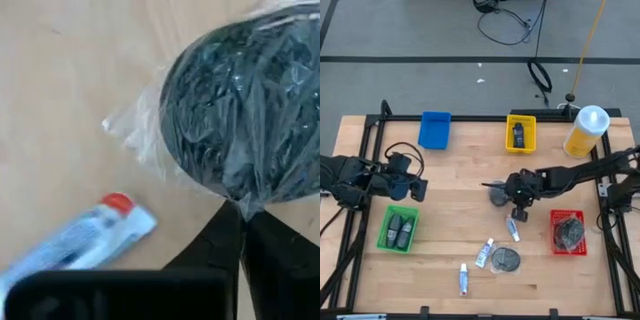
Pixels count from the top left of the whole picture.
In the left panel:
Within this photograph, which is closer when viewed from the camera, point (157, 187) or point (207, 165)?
point (207, 165)

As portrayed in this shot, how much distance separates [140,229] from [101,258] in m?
0.02

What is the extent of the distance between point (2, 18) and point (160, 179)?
14.1 centimetres

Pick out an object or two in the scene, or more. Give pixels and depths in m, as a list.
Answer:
- disc [288,99]: 0.094 m
- red-capped tube [70,240]: 0.147 m

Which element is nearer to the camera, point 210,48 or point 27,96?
point 210,48

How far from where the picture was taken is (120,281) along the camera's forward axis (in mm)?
36

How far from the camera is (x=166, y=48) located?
0.552 ft

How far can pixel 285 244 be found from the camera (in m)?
0.07

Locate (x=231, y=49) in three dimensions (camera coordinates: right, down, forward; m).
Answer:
(0.026, -0.040, 0.103)

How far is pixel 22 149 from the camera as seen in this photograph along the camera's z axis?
0.18 metres

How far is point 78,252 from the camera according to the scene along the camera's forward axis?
0.477ft

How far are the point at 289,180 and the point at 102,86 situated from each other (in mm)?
121

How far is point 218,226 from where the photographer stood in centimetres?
8.0

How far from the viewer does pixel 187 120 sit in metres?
0.11

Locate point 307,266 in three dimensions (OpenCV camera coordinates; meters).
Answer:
(0.030, 0.022, 0.054)

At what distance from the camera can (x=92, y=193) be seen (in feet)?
0.54

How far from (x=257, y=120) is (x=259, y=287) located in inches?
2.08

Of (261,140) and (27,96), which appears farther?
(27,96)
